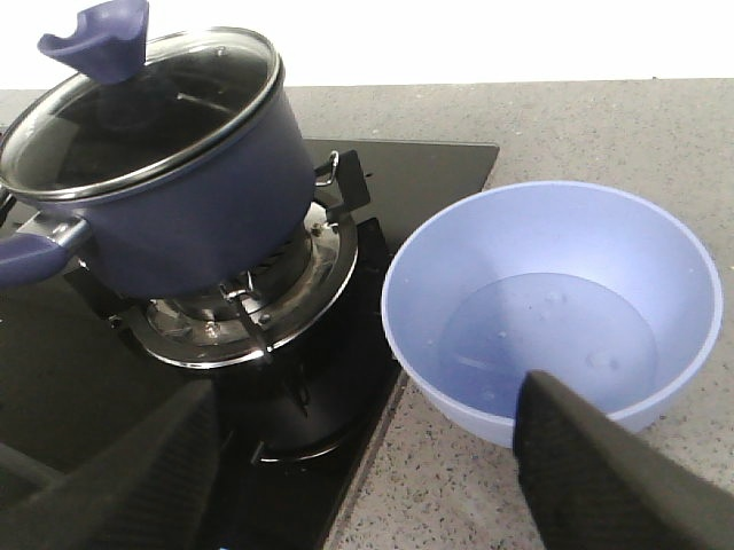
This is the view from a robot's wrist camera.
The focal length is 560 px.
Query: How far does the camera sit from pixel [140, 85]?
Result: 316 millimeters.
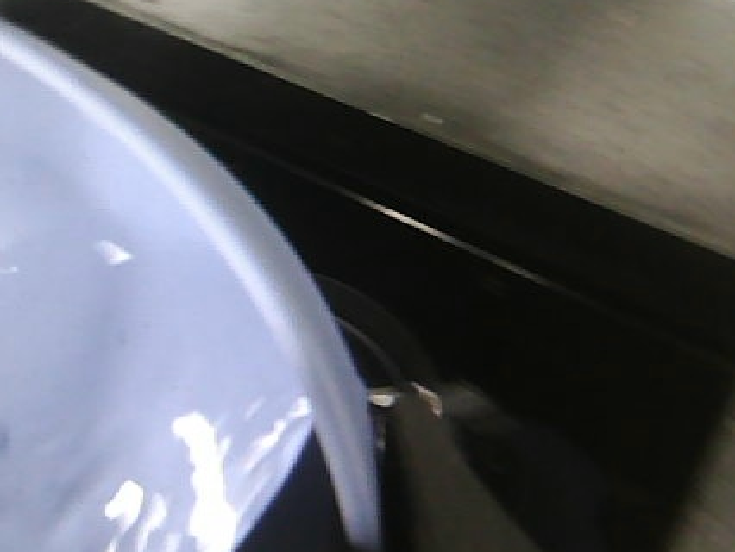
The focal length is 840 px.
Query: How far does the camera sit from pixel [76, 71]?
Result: 107 millimeters.
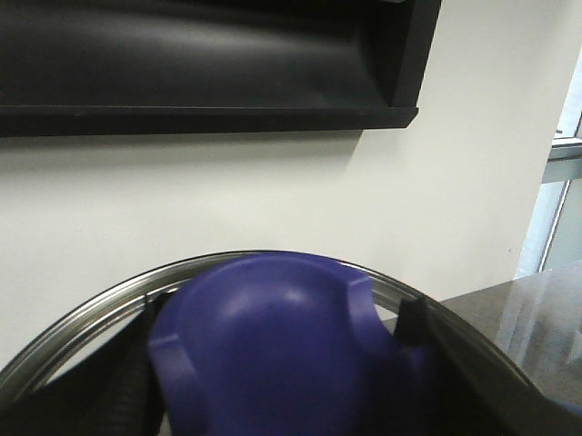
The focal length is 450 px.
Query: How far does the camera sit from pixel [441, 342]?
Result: 88 millimeters.
